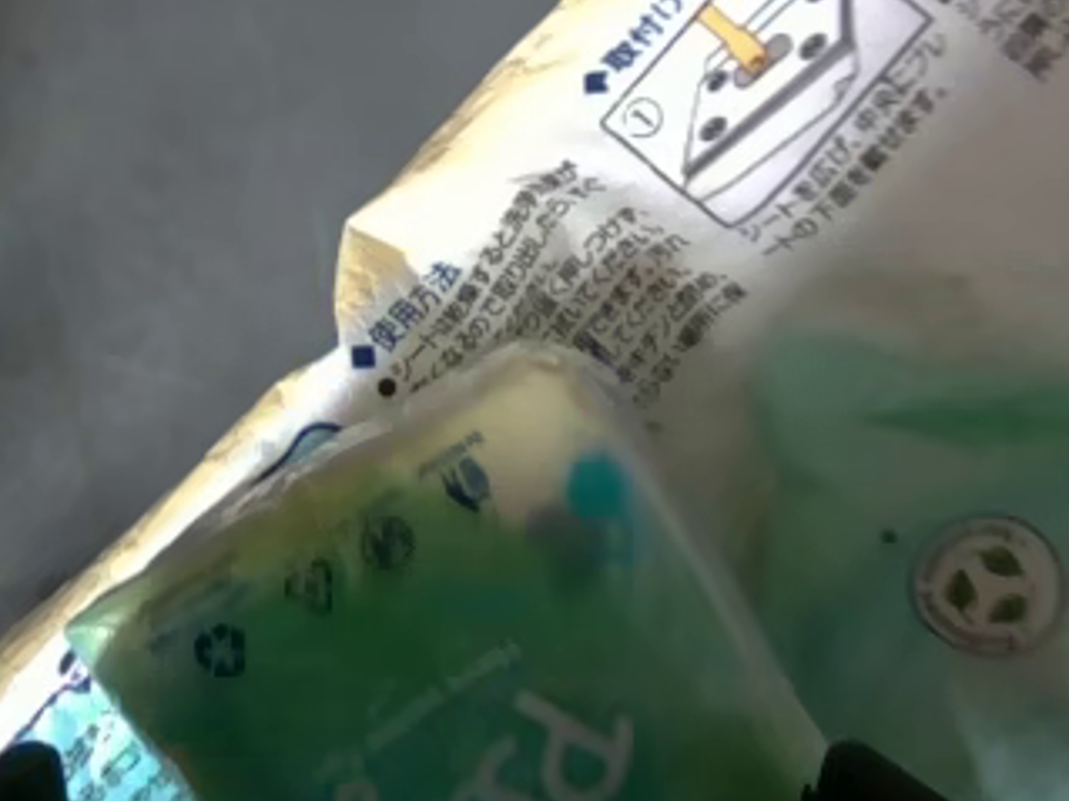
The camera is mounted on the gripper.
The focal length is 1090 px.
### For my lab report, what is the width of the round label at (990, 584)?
14 mm

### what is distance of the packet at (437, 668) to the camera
91 mm

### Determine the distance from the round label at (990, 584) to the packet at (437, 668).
61 mm

